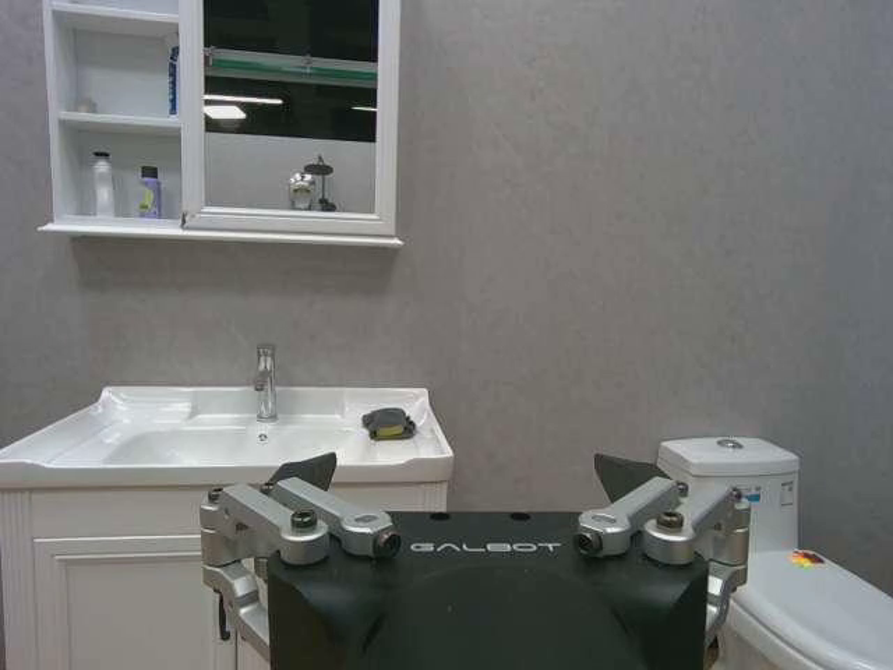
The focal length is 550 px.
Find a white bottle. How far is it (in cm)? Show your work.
Location: (103, 184)
Opposite edges: (101, 151), (105, 215)
Apparent size = sqrt((105 - 101)**2 + (215 - 151)**2) = 64 px
True size ~ 13.8 cm
Distance from the camera = focal length * true size / apparent size = 550 * 13.8 / 64 = 118.6 cm
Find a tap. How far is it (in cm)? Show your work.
Location: (265, 380)
Opposite edges: (263, 345), (266, 421)
Apparent size = sqrt((266 - 263)**2 + (421 - 345)**2) = 76 px
True size ~ 18.4 cm
Distance from the camera = focal length * true size / apparent size = 550 * 18.4 / 76 = 133.2 cm
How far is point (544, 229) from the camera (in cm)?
137.2
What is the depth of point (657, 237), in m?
1.410
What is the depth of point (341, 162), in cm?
123.1
